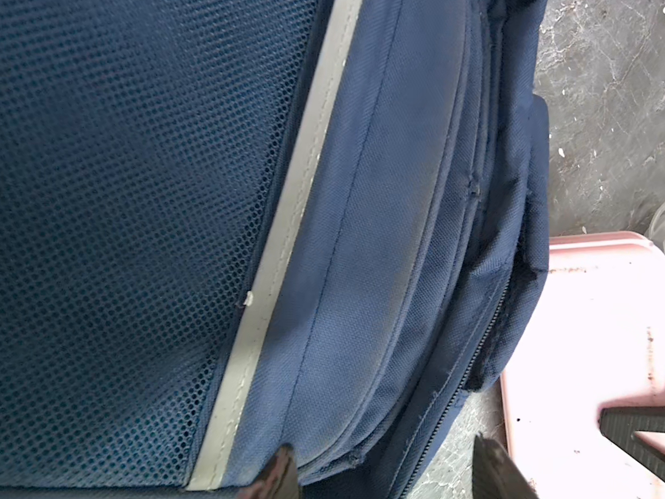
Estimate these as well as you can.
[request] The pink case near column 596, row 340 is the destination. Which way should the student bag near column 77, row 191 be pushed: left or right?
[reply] Right.
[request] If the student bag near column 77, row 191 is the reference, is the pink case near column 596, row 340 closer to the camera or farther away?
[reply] Farther.
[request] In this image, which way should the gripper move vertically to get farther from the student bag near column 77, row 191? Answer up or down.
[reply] Down.
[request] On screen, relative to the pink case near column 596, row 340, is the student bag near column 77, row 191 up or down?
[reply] Up.
